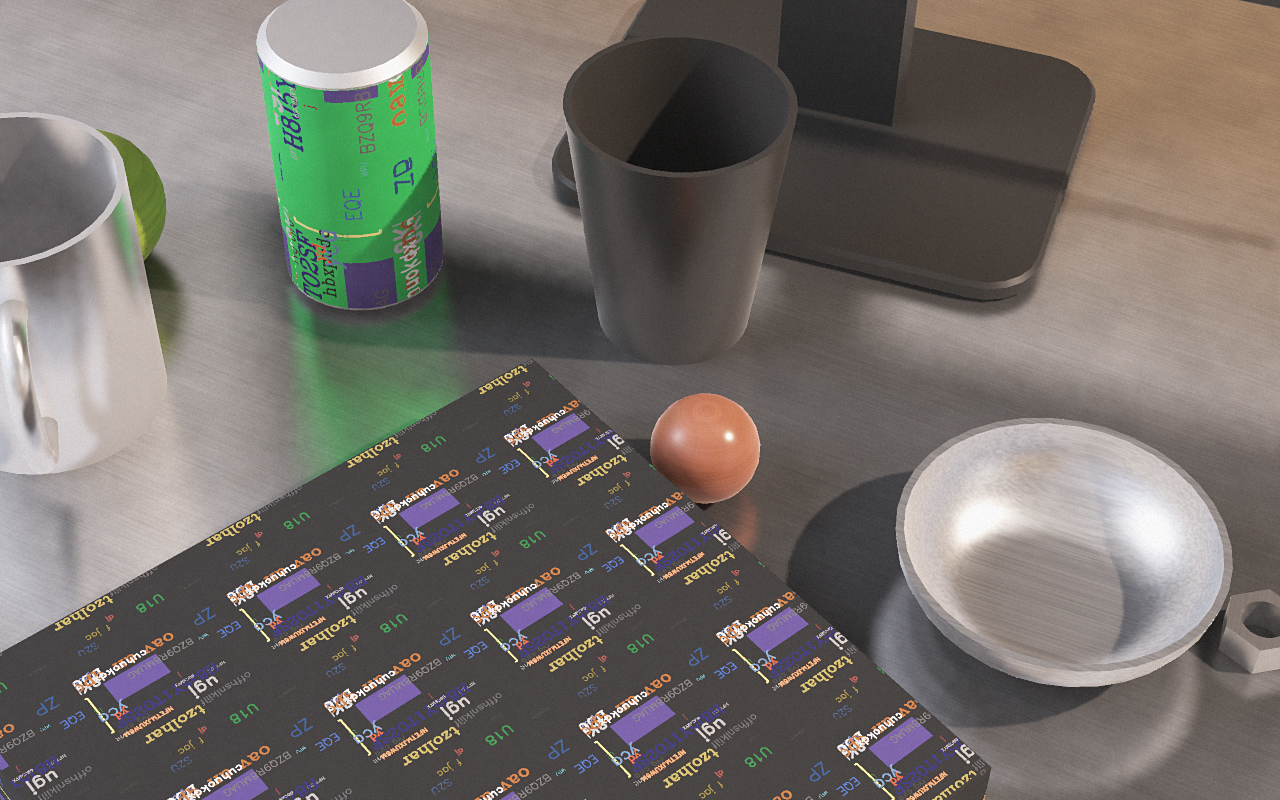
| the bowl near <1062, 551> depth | 80.1 cm |
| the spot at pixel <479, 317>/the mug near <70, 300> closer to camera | The mug near <70, 300> |
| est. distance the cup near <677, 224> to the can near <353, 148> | 13.0 cm |
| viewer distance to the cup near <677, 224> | 80.6 cm |
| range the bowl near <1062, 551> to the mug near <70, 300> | 37.6 cm |
